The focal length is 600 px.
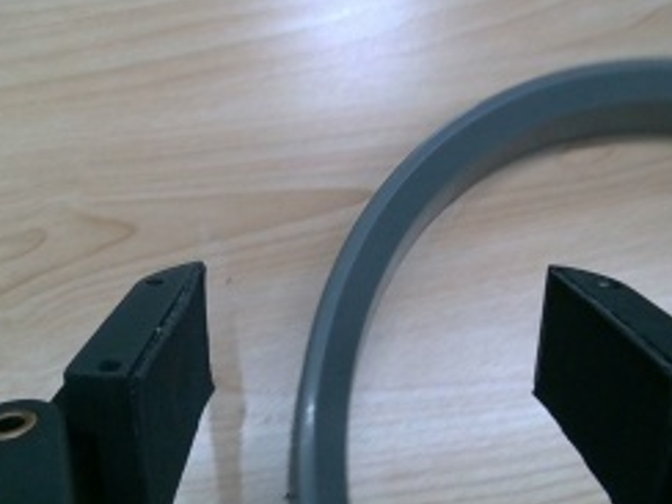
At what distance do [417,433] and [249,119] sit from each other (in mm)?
113

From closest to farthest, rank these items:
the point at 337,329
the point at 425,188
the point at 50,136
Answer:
the point at 337,329
the point at 425,188
the point at 50,136

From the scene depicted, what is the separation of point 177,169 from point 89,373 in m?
0.13

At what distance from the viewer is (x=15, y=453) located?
6.2cm

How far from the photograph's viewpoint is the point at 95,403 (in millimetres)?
69

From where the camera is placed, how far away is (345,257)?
0.15 meters

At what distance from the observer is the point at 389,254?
0.518ft

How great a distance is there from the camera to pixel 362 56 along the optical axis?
21.7cm

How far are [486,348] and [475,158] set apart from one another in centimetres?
5.6

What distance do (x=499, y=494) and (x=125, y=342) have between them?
0.351 feet

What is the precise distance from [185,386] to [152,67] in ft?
0.50

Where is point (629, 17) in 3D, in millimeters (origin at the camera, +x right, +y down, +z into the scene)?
(115, -92, 239)

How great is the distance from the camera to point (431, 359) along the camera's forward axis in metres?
0.16

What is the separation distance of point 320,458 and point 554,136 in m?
0.13

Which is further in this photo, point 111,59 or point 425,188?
point 111,59

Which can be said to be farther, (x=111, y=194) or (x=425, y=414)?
(x=111, y=194)

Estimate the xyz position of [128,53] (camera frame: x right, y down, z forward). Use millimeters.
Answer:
(-73, -69, 210)

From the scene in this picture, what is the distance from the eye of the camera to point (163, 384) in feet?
0.25

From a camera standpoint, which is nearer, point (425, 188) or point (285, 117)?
point (425, 188)

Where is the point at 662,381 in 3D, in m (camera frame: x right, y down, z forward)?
(0.038, 0.015, 0.070)

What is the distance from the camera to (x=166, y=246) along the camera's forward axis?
17.2cm

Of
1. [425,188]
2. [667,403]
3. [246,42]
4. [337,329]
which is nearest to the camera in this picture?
[667,403]

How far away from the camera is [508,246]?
0.592 feet
